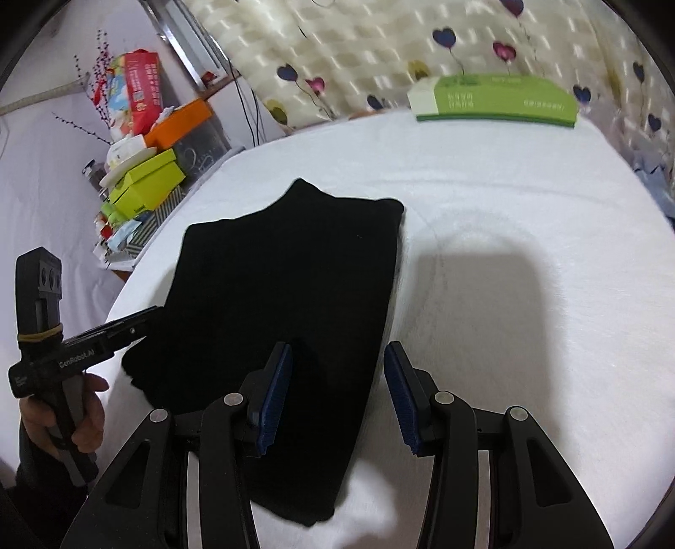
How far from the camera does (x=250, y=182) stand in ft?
1.209

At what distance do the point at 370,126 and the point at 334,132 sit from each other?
0.063m

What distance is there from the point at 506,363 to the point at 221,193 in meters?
0.449

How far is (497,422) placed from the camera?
0.210 feet

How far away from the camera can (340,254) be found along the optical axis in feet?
0.537

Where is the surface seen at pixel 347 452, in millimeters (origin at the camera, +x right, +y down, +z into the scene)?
(5, 77, 101)

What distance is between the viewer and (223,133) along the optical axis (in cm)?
67.2

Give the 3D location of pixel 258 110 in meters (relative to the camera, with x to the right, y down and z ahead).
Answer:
(-0.212, -0.474, 0.576)

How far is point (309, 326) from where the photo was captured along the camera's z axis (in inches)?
5.56

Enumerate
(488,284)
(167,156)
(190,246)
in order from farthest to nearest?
1. (167,156)
2. (190,246)
3. (488,284)

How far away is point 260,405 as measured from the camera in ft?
0.237

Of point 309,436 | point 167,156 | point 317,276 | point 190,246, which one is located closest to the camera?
point 309,436

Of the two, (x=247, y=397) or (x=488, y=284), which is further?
(x=488, y=284)

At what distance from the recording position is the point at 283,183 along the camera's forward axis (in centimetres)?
31.3

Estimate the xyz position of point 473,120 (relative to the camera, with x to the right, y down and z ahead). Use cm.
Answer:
(18.1, -21.4, 25.7)

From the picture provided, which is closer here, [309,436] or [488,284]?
[309,436]

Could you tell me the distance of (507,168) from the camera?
18.1 cm

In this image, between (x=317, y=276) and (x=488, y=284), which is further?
(x=317, y=276)

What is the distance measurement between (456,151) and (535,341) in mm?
207

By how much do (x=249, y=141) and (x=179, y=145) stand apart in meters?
0.220

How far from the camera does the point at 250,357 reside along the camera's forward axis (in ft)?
0.473

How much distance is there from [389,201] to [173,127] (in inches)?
26.60

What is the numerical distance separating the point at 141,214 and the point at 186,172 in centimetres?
17.7
